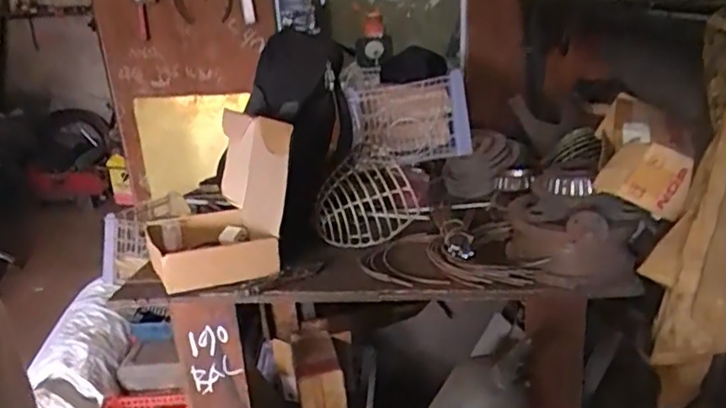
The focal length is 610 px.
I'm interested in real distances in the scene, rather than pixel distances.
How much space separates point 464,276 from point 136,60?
1.342 meters

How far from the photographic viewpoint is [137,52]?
1.879 metres

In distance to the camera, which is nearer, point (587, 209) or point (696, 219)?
point (696, 219)

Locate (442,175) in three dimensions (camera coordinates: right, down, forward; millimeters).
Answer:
(187, -66, 1440)

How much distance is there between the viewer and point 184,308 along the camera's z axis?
110.5cm

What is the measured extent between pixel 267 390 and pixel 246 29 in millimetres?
1010

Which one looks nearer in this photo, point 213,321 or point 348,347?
point 213,321

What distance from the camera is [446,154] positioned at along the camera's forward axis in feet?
4.599

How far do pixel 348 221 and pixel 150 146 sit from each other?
1.316 metres

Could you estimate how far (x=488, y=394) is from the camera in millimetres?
1107

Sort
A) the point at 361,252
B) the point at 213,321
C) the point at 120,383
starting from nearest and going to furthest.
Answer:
the point at 213,321
the point at 361,252
the point at 120,383

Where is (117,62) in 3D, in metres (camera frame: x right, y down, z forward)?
(-0.773, -0.444, 1.928)

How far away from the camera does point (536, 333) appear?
117.2 centimetres

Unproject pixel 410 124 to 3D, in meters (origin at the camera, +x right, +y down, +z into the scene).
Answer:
(0.106, -0.178, 1.367)

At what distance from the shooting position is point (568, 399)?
3.907 ft

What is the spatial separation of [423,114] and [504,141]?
235 millimetres

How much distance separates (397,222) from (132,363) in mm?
830

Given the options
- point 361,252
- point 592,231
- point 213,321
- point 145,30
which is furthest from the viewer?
point 145,30

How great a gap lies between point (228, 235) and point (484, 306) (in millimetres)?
670

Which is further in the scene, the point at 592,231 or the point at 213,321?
the point at 213,321

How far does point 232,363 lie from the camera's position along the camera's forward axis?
1141 millimetres

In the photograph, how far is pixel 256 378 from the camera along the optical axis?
5.222ft

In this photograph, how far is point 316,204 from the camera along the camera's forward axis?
127.6 centimetres
